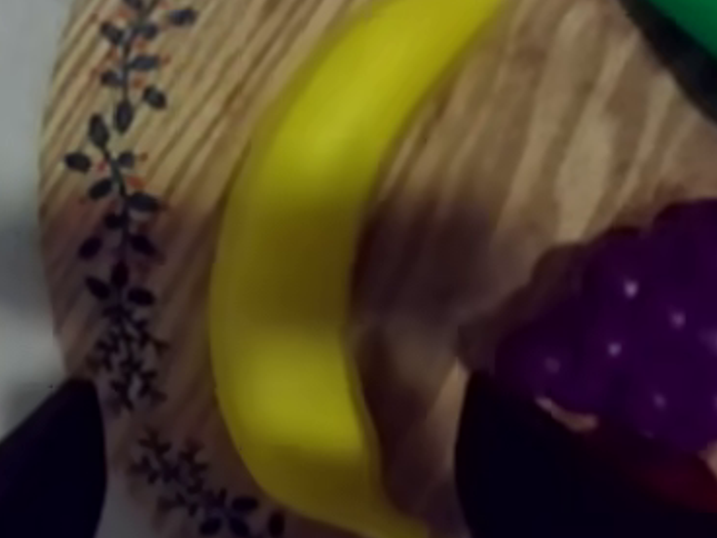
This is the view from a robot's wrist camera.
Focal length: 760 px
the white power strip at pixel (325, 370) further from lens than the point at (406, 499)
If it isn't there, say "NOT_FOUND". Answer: NOT_FOUND
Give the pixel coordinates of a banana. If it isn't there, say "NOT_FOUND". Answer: (338, 240)
